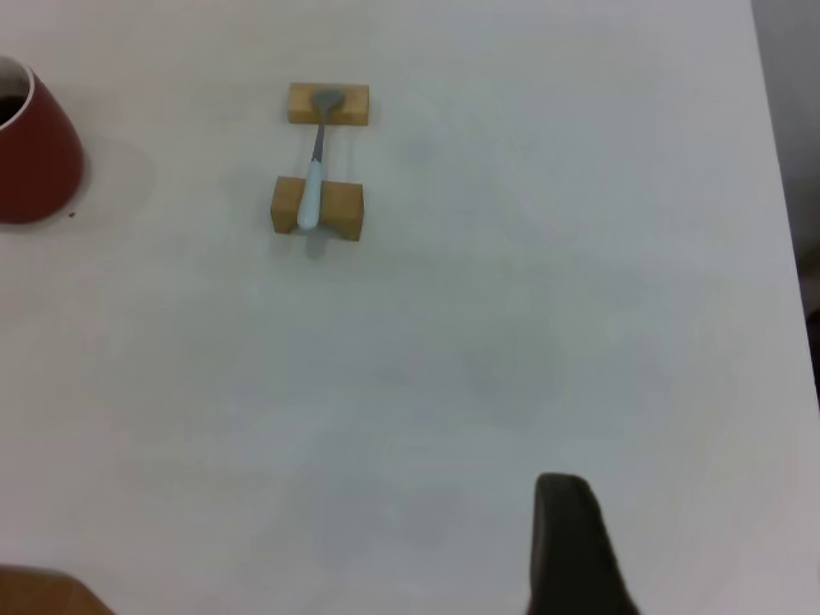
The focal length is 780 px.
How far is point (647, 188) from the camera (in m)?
0.56
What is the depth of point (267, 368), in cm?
49.0
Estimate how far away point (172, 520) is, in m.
0.45
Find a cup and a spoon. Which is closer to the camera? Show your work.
Cup: at (41, 150), depth ≈ 50.6 cm
Spoon: at (326, 99), depth ≈ 56.9 cm
Depths: 50.6 < 56.9
Closer: cup
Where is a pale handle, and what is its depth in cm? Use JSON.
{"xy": [311, 197], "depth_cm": 50.2}
